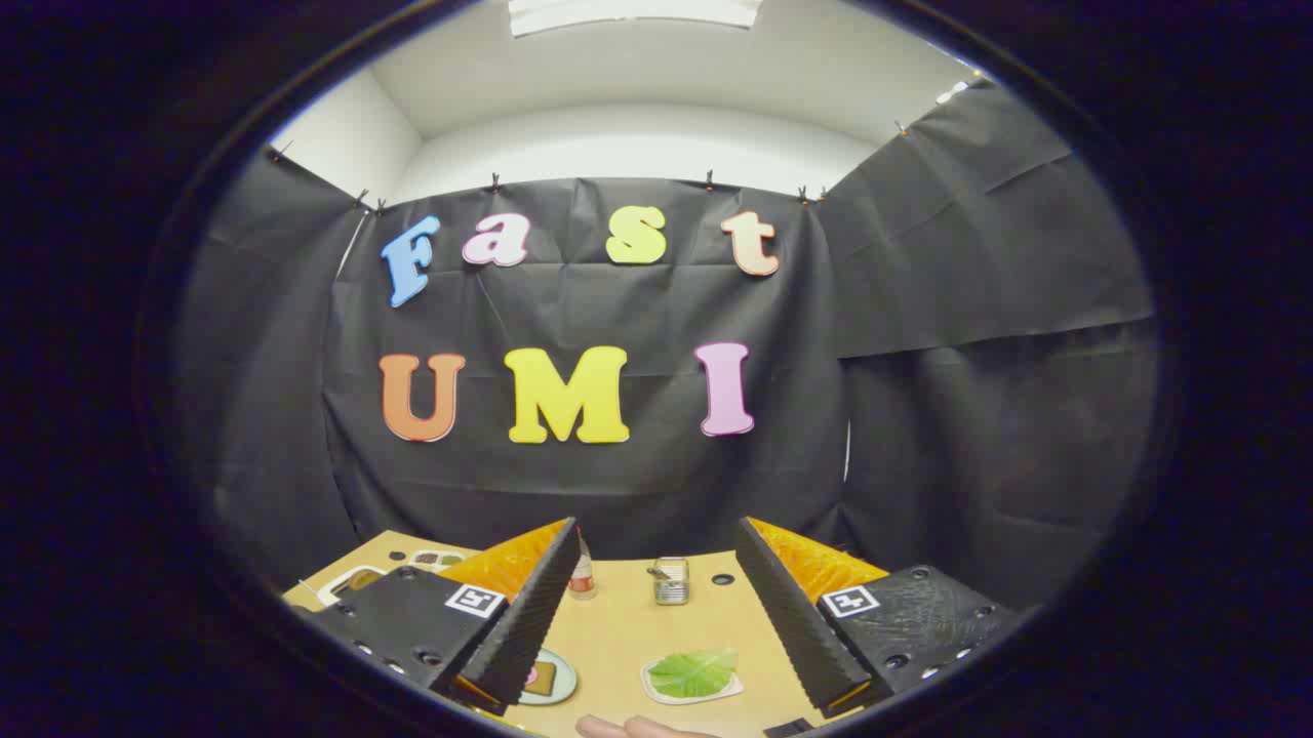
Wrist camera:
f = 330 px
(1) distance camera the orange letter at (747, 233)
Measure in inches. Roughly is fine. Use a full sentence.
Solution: In this image, the depth of the orange letter at (747, 233) is roughly 40 inches.
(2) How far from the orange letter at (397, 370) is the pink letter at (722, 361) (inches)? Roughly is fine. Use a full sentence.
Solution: The vector from the pink letter at (722, 361) to the orange letter at (397, 370) has a length of 41 inches.
